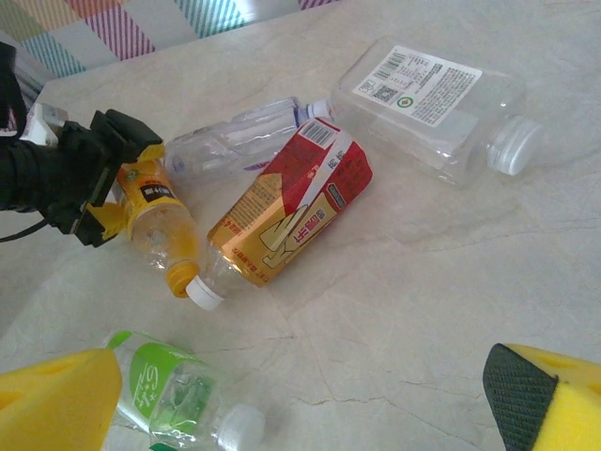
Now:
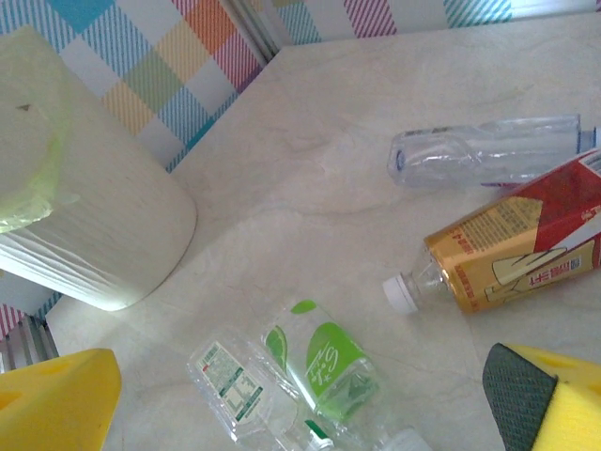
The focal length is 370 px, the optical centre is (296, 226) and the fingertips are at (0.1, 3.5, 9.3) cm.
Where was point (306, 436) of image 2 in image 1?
out of view
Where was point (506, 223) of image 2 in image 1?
[260, 199]
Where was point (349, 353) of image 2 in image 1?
[169, 364]
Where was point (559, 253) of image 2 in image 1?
[303, 210]
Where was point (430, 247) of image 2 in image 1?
[211, 241]
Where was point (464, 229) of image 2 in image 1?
[232, 215]
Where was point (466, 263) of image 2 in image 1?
[239, 244]
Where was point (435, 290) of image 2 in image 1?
[227, 276]
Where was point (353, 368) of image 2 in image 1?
[173, 376]
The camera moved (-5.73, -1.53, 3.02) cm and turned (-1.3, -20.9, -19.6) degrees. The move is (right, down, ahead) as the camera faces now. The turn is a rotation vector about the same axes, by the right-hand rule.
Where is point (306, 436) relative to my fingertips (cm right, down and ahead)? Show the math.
Same point in image 1: out of view, so can't triangulate
Depth ≈ 26.5 cm
Right of the camera ≈ 0.7 cm
Down from the camera ≈ 15.2 cm
From the fingertips = (right, down, depth) − fingertips = (0.7, 15.2, 26.5) − (0.1, 3.5, 9.3) = (0.6, 11.7, 17.2) cm
If I closed now, would that point be between the fingertips? no
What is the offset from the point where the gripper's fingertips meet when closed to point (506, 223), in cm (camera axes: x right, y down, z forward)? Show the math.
Same point in image 1: (260, 199)
Lens distortion: small
With the camera's turn undone = (260, 199) rotated by (1.3, 20.9, 19.6) degrees = (408, 202)
Disparity in x = 408 − 506 = -98 px
Pixels from centre = 408 − 296 = 112 px
Depth = (focal length × move right − pixels from centre × move ahead) / disparity = (370 × (-5.73) − 112 × 3.02) / (-98) = (-2120.1 − 338.24) / (-98) = -2458.34 / (-98) = 25.1 cm
Right of the camera ≈ 14.4 cm
Down from the camera ≈ -0.2 cm
From the fingertips = (right, down, depth) − fingertips = (14.4, -0.2, 25.1) − (0.1, 3.5, 9.3) = (14.3, -3.7, 15.8) cm
If I closed now, would that point be between the fingertips? no
